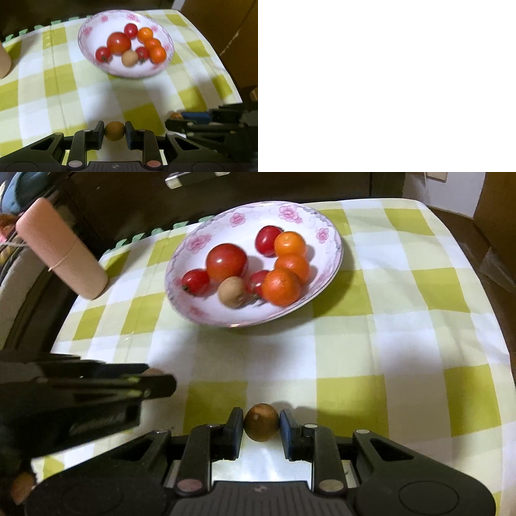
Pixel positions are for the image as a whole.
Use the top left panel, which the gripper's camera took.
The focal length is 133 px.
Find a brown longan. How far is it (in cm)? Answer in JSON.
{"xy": [114, 130], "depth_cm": 14.2}
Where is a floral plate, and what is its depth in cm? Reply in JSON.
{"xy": [87, 32], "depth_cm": 24.2}
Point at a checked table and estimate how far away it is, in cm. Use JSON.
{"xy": [32, 87], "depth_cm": 20.4}
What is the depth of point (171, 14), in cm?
33.0
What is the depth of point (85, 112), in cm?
20.0
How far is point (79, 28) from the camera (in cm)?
27.3
